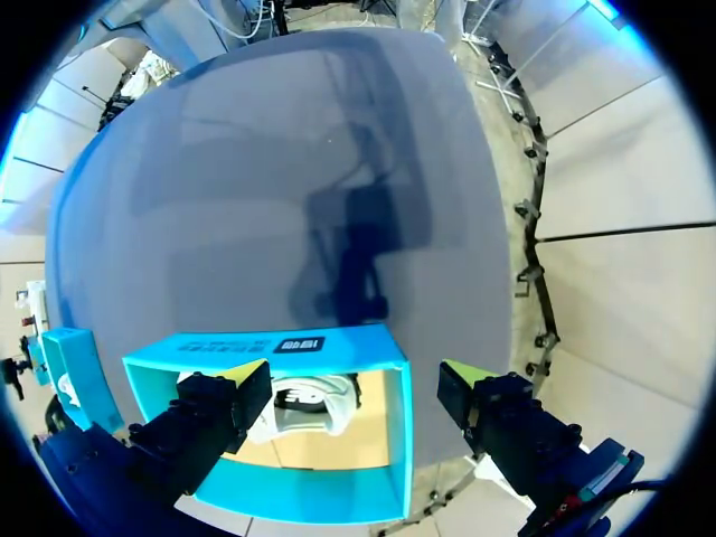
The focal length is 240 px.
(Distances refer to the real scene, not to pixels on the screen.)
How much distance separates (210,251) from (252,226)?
0.273 feet

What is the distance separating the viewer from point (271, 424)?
0.715 ft

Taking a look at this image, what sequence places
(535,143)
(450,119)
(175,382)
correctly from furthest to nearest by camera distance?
(535,143) > (450,119) > (175,382)

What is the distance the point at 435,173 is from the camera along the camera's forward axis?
0.337 metres

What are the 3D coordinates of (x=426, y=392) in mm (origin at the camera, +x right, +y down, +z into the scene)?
(117, 196, 345)

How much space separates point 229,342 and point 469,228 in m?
0.393

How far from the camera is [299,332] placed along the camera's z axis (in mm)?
318

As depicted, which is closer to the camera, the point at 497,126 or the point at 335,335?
the point at 335,335

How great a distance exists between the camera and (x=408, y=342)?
0.341 meters

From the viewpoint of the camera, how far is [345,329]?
323 mm

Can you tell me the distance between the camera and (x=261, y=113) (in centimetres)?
32.3

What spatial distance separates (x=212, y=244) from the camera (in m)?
0.326

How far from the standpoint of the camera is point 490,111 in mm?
1132

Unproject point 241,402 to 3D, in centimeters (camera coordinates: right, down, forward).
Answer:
(-4.2, 4.7, 7.0)

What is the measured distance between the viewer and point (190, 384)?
0.061 m

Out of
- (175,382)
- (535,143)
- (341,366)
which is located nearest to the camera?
(341,366)

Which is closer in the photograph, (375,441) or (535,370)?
(375,441)

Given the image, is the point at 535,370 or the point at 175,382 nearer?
the point at 175,382

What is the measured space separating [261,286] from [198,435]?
0.996 ft

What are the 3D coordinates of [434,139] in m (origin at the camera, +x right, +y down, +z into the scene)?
(0.132, -0.226, 0.336)

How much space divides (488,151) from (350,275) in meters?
0.335

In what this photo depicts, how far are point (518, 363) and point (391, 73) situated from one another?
5.271 feet

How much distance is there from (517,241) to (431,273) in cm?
117.8
